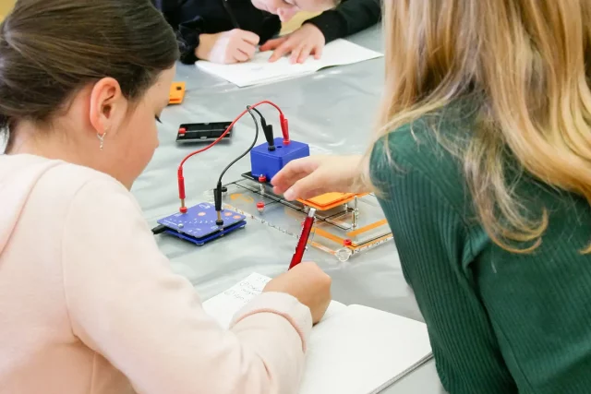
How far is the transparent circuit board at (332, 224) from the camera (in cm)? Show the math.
Endpoints: (222, 202), (392, 235)
Physical size ≈ 25.1 cm
Apparent size = √((392 − 222)² + (235 − 202)²) = 173 px
Focal length ≈ 1490 px
Distance from the camera = focal length × physical size ÷ apparent size = 1490 × 25.1 ÷ 173 = 216.2 cm
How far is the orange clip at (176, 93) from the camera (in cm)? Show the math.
Endpoints: (178, 81), (176, 104)
Physical size ≈ 4.2 cm
Apparent size = √((178 − 176)² + (104 − 81)²) = 23 px
Distance from the camera = focal length × physical size ÷ apparent size = 1490 × 4.2 ÷ 23 = 272.1 cm
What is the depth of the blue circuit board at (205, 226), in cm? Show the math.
Endpoints: (153, 231), (245, 220)
Physical size ≈ 13.6 cm
Apparent size = √((245 − 153)² + (231 − 220)²) = 93 px
Distance from the camera = focal length × physical size ÷ apparent size = 1490 × 13.6 ÷ 93 = 217.9 cm
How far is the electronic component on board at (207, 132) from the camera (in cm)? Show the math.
Endpoints: (177, 133), (232, 130)
Physical size ≈ 9.2 cm
Apparent size = √((232 − 177)² + (133 − 130)²) = 55 px
Distance from the camera = focal length × physical size ÷ apparent size = 1490 × 9.2 ÷ 55 = 249.2 cm
